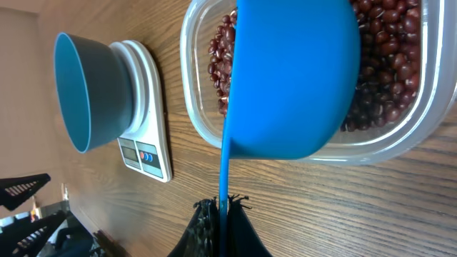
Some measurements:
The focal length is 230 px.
Prompt: If this photo were rotated 180 degrees, would the scale at (143, 146) end up right of centre?
Options: no | yes
Response: yes

Prompt: Suppose someone pokes the scale at (143, 146) so it slides right in the picture; does it go toward the centre or away from the centre of the frame?
Options: toward the centre | away from the centre
Response: toward the centre

